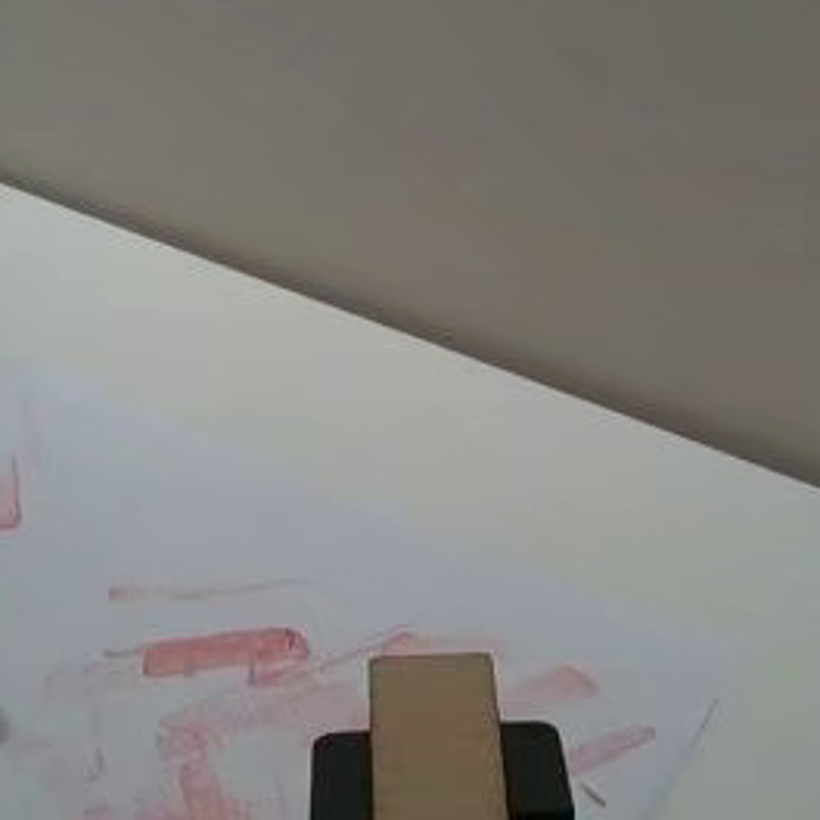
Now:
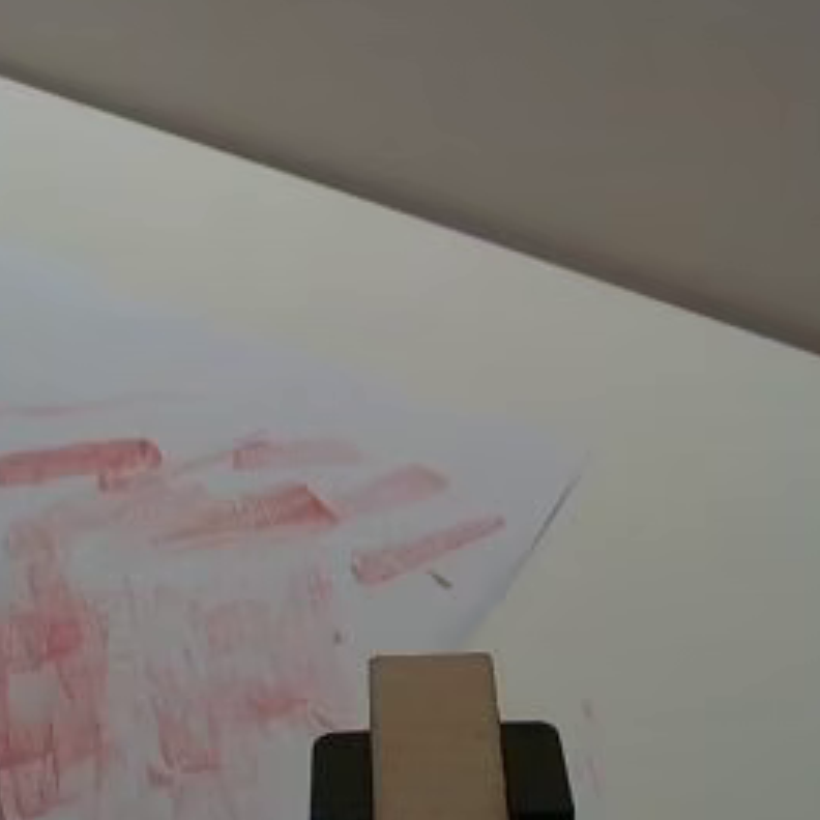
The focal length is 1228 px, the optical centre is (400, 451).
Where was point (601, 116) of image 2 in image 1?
[749, 305]
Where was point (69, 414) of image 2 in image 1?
[218, 599]
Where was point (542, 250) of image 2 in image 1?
[681, 429]
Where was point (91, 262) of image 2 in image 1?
[235, 434]
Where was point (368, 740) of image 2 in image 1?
on the gripper
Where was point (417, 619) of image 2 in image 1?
out of view
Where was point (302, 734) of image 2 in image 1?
out of view
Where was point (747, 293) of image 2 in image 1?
out of view
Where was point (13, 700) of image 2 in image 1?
out of view
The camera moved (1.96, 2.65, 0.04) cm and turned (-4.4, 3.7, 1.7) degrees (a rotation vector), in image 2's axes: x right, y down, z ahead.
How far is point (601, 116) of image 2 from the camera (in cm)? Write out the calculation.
Match in image 1: (749, 305)
Lens distortion: small
Without the rotation = (749, 305) rotated by (4.4, -3.7, -1.7) degrees = (663, 202)
Shift in y = 202 - 116 = 86 px
Pixels from centre = 202 - 451 = -249 px
Depth = (focal length × move down - pixels from centre × move ahead) / shift = (1228 × 2.65 - (-249) × 0.04) / 86 = (3254.2 - (-9.96)) / 86 = 3264.16 / 86 = 38.0 cm
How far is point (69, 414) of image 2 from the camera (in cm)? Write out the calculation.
Match in image 1: (218, 599)
Lens distortion: small
Without the rotation = (218, 599) rotated by (4.4, -3.7, -1.7) degrees = (141, 512)
Shift in y = 512 - 414 = 98 px
Pixels from centre = 512 - 451 = 61 px
Depth = (focal length × move down - pixels from centre × move ahead) / shift = (1228 × 2.65 - 61 × 0.04) / 98 = (3254.2 - 2.44) / 98 = 3251.76 / 98 = 33.2 cm
